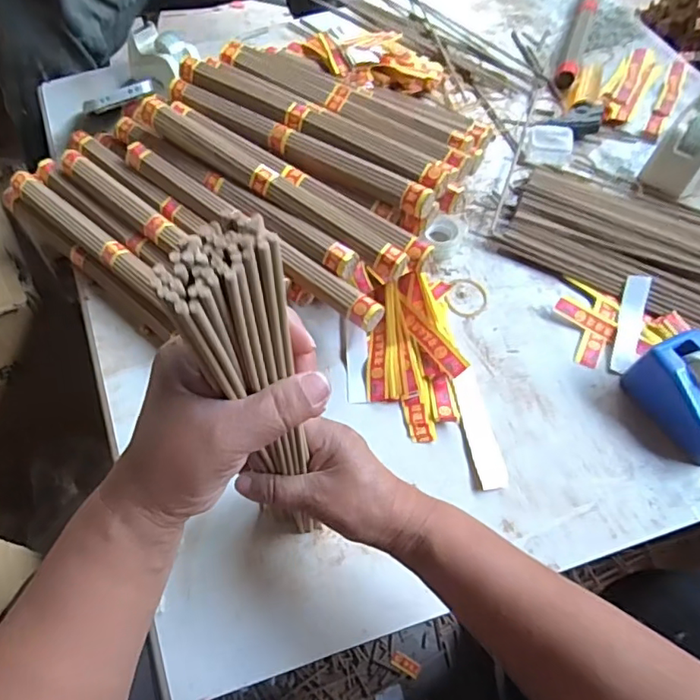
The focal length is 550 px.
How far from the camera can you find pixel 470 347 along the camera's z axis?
548mm

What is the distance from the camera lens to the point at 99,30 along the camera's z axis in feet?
2.973

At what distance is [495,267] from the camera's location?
1.984ft

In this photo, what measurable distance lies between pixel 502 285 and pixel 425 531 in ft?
1.102

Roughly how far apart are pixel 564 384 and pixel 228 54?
52.1 cm

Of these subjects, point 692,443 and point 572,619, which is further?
point 692,443

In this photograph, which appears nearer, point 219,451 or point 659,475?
point 219,451

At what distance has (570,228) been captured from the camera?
0.624 m

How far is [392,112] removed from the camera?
652 mm

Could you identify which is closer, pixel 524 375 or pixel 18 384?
pixel 524 375

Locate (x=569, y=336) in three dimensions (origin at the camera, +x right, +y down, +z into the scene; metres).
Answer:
(0.201, -0.008, 0.558)

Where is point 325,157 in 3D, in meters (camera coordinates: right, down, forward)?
(-0.029, -0.185, 0.575)

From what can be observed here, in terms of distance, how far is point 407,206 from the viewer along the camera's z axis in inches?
21.16

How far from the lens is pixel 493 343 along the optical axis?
21.71 inches

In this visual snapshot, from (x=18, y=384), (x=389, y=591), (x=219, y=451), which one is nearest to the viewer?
(x=219, y=451)

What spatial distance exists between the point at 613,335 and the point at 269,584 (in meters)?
0.389

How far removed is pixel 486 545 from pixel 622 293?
1.153ft

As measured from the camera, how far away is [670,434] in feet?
1.657

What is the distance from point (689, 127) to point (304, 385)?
1.943ft

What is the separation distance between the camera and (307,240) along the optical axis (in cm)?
52.5

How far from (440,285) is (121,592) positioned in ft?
1.421

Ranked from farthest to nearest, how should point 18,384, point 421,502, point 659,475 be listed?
point 18,384 > point 659,475 > point 421,502

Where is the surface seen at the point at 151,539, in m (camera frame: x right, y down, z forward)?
(-0.092, 0.088, 0.237)
